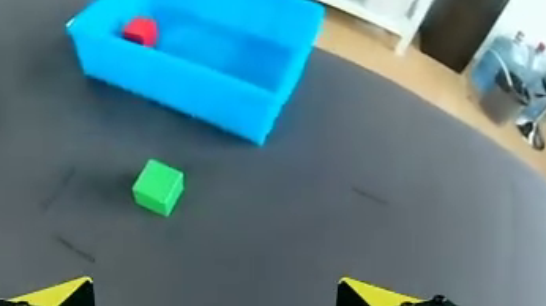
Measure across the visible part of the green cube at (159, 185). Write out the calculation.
Real span ≈ 4.0 cm
Opposite edges: (147, 210), (169, 166)
Span in the image = √((169 - 147)² + (210 - 166)²) = 49 px
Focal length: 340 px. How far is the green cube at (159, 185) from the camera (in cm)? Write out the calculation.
Depth = focal length · real span / span in the image = 340 · 4.0 / 49 = 27.8 cm
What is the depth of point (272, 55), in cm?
38.4
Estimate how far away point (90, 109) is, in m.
0.326
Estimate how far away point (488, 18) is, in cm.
122.7
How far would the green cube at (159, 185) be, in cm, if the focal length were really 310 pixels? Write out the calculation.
Depth = focal length · real span / span in the image = 310 · 4.0 / 49 = 25.3 cm
